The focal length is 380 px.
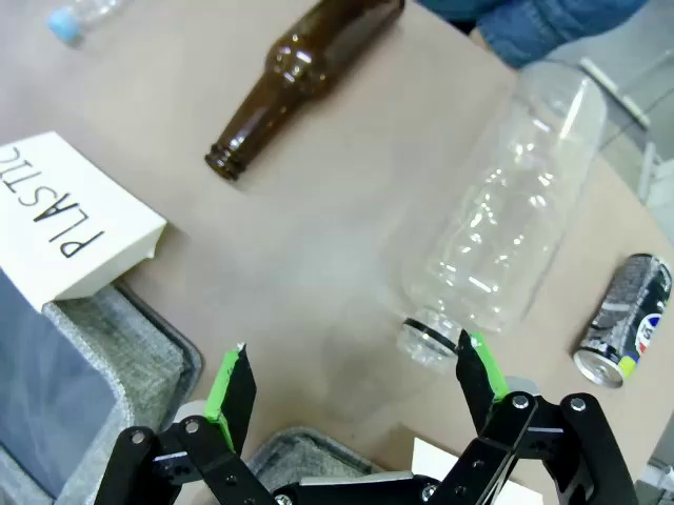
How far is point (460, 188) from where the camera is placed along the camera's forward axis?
0.888 feet

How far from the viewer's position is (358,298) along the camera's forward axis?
0.25 m

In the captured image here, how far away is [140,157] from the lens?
246 mm

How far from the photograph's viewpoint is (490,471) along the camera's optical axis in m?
0.07

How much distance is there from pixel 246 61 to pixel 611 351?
1.154ft

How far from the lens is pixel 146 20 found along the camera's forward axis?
25.6 centimetres

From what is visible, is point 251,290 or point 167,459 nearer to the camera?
point 167,459

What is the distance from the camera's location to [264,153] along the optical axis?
256 mm

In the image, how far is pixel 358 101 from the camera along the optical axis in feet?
0.88

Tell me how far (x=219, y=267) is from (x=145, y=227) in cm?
6.0

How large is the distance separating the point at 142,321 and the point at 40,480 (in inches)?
7.44

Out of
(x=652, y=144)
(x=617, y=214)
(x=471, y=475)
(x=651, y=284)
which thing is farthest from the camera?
(x=652, y=144)

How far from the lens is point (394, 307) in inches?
10.08

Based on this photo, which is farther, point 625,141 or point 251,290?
point 625,141

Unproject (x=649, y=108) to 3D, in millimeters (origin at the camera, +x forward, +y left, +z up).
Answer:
(1238, -1435, 695)

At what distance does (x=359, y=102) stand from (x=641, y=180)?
1.75 m

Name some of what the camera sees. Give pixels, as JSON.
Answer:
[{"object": "large clear bottle", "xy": [504, 222]}]

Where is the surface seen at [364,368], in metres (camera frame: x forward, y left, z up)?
(0.250, -0.019, -0.073)
